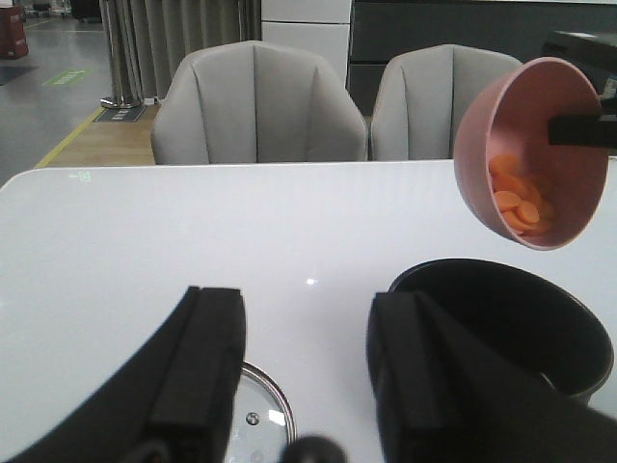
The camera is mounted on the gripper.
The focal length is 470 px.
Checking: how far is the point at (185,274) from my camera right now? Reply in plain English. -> The z-distance from the camera to the point at (185,274) is 576 mm.
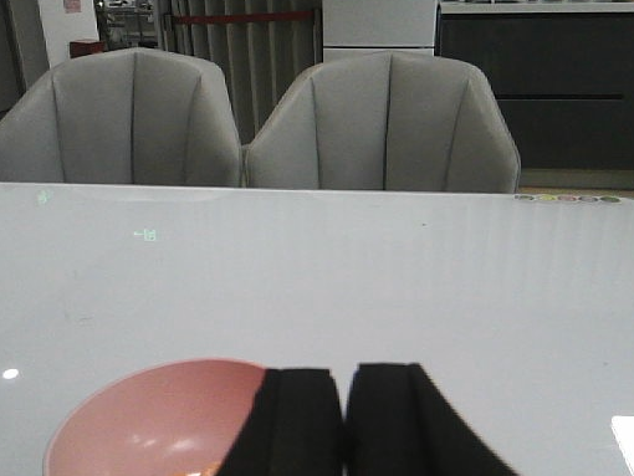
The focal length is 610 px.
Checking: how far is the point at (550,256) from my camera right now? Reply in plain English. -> The z-distance from the camera to the point at (550,256) is 662 mm.
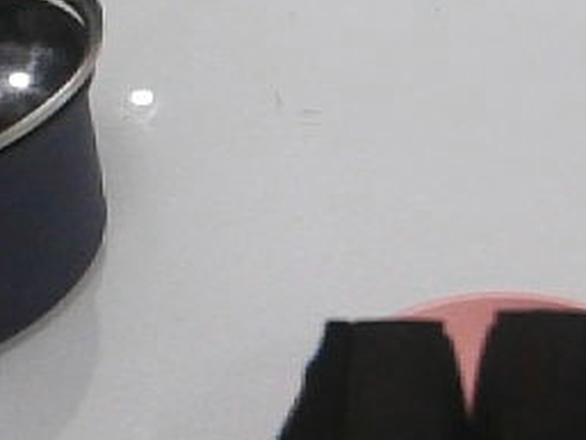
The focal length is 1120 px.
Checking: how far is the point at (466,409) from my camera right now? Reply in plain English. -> The z-distance from the camera to the point at (466,409) is 101 mm.
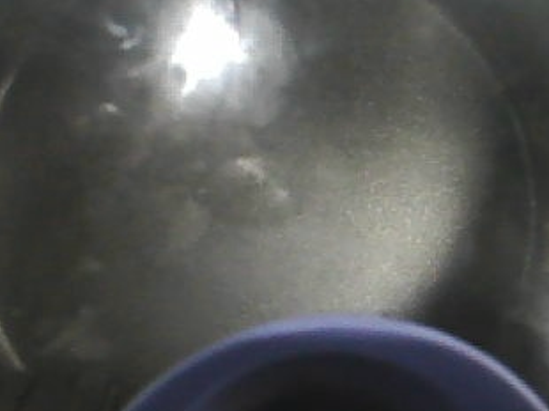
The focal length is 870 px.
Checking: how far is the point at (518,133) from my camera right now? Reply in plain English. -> The z-distance from the camera to the point at (518,133) is 214 mm.
